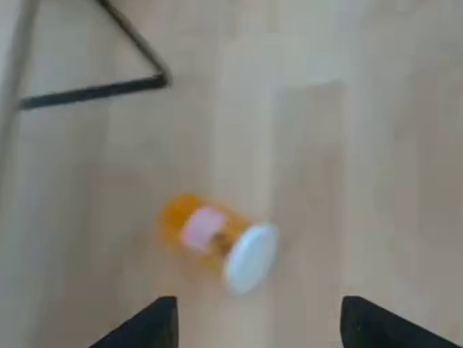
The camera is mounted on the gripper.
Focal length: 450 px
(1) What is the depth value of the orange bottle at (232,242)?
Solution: 259 mm
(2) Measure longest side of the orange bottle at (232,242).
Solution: 77 mm
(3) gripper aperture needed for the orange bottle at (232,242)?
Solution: 39 mm
